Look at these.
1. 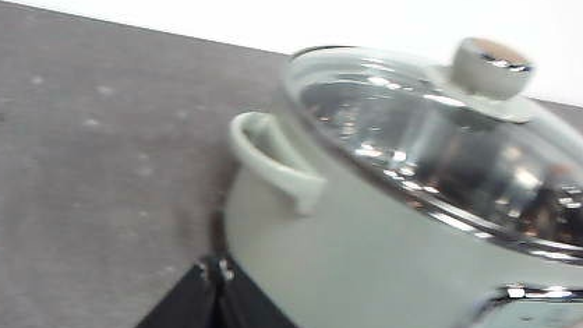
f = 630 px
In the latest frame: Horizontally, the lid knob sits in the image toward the right.
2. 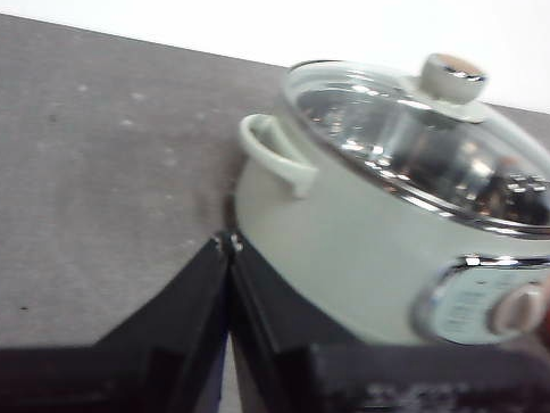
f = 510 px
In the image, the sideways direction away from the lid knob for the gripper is left.
